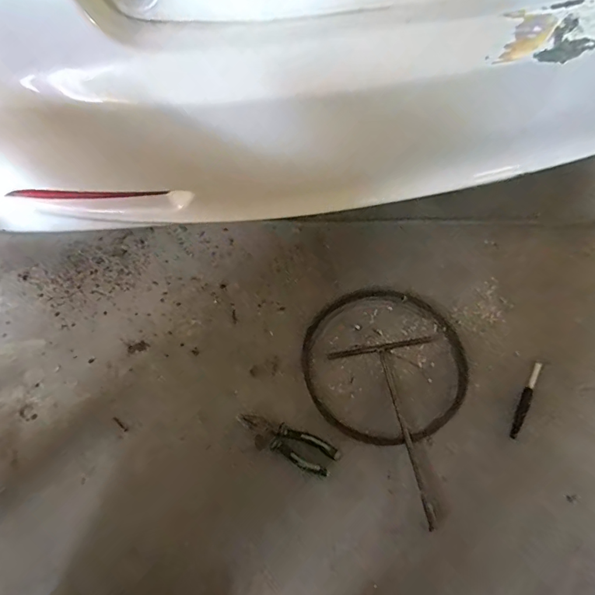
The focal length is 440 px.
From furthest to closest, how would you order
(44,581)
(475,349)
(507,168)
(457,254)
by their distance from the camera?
(457,254), (475,349), (44,581), (507,168)

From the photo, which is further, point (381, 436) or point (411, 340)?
point (411, 340)

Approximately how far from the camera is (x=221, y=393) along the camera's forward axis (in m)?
0.736

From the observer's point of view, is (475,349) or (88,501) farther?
(475,349)

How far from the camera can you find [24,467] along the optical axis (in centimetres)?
69.9

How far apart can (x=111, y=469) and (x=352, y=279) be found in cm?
53.1

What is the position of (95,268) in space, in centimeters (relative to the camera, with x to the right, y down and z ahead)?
(-40.8, -5.9, 88.8)

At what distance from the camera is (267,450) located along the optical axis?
0.709 m

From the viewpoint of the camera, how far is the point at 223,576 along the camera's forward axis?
62.7 cm

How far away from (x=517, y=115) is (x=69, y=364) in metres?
0.789

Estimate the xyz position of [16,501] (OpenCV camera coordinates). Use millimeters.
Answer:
(-431, 313, 674)

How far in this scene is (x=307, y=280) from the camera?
858mm

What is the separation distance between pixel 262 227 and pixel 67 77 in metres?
0.564

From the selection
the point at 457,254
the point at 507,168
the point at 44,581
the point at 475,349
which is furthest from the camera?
the point at 457,254

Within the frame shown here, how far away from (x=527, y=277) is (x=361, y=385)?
0.419m

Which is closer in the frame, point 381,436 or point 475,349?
point 381,436

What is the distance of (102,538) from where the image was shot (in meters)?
0.653

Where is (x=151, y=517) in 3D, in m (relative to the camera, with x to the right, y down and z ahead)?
(-0.221, 0.333, 0.666)

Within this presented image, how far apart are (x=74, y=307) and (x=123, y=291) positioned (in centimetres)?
9.4

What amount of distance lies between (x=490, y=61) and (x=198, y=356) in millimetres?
606

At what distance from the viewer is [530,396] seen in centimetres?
76.5

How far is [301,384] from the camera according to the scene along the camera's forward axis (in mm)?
760

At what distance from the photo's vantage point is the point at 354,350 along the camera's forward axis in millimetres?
807
